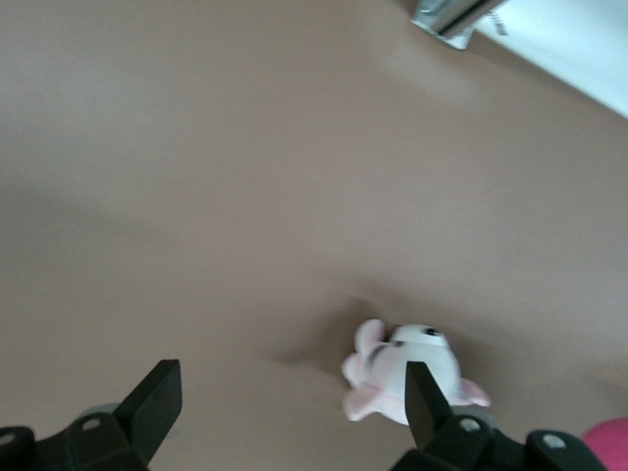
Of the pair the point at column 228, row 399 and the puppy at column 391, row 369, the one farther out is the point at column 228, row 399.
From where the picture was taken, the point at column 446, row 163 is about 54 cm away.
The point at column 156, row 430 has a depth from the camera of 13 cm.
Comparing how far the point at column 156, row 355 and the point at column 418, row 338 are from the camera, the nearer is the point at column 418, row 338.
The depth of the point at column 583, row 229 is 60 cm.
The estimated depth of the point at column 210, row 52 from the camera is 46 cm.
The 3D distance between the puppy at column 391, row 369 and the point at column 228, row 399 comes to 25 cm.
